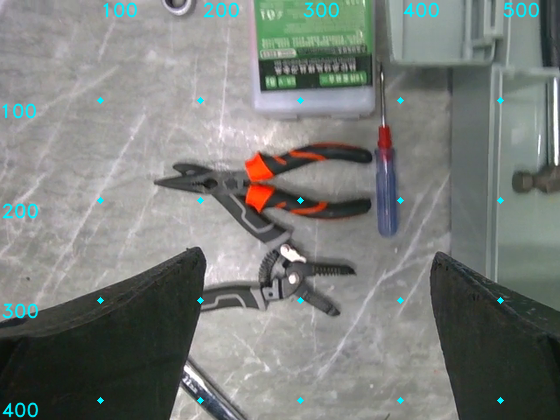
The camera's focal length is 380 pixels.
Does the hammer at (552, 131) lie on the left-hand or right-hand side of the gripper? Right.
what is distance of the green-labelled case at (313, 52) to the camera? 24.7 centimetres.
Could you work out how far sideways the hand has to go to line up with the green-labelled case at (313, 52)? Left 0.8 centimetres.
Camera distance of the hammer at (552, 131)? 29.1 centimetres.
